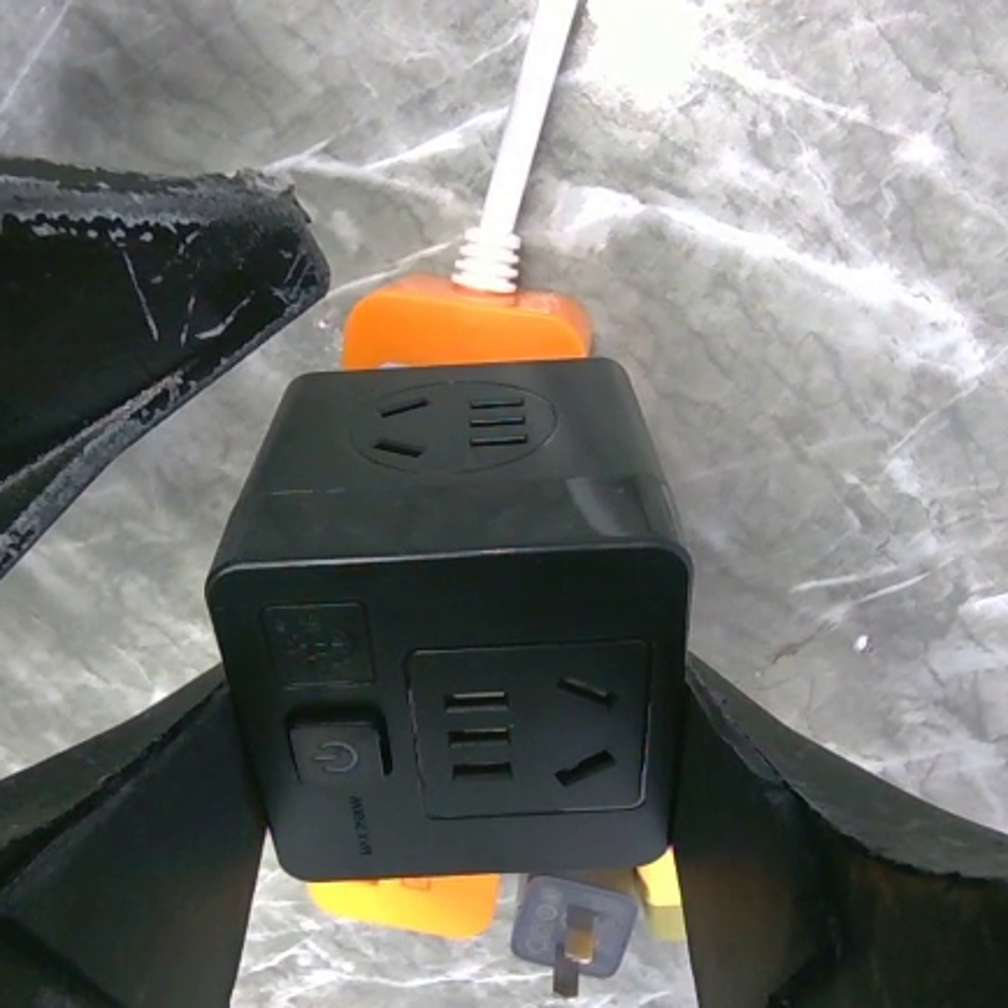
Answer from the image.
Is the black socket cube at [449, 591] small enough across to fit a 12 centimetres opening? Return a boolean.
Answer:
True
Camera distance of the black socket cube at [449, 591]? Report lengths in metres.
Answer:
0.110 metres.
